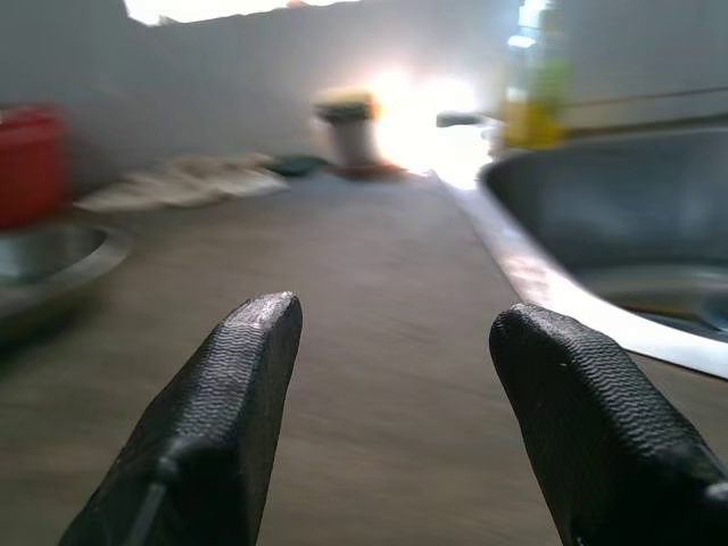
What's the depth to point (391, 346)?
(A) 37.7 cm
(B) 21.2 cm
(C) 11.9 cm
(B)
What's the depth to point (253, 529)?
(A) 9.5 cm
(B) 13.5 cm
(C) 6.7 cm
(C)
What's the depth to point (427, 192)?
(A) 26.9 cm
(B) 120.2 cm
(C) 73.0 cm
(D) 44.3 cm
(D)
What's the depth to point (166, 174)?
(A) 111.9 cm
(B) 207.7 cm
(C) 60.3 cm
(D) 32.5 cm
(C)
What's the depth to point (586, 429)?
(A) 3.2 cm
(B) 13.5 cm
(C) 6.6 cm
(C)
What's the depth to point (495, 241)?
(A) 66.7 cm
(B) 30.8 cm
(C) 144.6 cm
(B)
